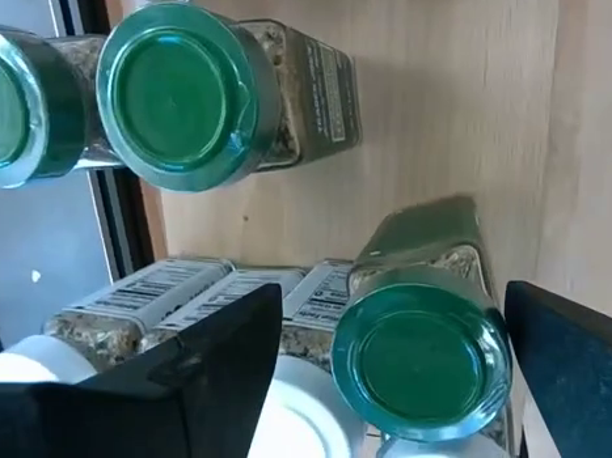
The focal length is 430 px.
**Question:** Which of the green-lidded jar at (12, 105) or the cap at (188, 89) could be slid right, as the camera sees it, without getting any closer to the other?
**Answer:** The cap

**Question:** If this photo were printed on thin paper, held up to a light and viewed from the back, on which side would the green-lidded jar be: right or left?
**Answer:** Right

